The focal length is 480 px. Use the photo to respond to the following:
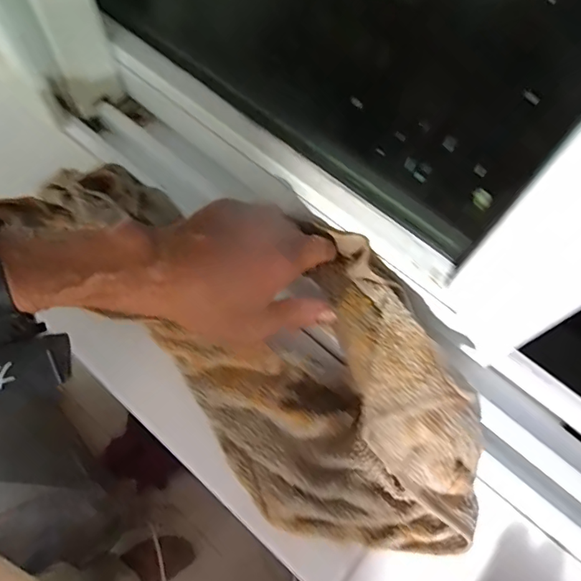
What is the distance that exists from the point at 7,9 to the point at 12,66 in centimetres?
5.6

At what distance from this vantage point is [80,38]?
0.349 meters

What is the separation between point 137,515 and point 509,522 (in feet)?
3.298

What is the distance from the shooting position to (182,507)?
114.9 centimetres

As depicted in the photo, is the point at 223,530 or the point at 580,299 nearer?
the point at 580,299

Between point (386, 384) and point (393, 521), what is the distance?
90mm

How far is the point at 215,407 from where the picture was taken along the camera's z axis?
1.051 feet

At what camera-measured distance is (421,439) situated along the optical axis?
0.935 feet

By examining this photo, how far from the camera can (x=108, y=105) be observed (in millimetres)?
407

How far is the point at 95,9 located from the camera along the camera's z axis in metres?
0.347

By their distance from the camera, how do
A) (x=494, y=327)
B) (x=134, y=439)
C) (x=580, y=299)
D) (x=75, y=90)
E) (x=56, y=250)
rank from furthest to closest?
(x=134, y=439) > (x=75, y=90) > (x=494, y=327) > (x=56, y=250) > (x=580, y=299)

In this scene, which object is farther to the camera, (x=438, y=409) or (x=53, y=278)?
(x=438, y=409)

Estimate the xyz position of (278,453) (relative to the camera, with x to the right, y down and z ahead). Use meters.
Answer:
(-0.008, 0.101, 0.301)

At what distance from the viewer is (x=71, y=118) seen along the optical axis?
1.303 feet

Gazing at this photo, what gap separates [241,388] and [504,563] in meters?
0.202

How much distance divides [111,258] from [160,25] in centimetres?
24.1

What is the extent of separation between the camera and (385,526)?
303 mm

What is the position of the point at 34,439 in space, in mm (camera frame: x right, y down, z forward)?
(-432, 252, 816)

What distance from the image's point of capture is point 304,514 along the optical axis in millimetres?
299

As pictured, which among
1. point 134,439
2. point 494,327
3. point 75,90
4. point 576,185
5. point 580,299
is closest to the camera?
point 576,185

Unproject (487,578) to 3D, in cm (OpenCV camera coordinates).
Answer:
(12.5, 18.2, 30.6)

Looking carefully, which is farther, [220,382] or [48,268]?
[220,382]

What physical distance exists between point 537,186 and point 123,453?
3.733ft
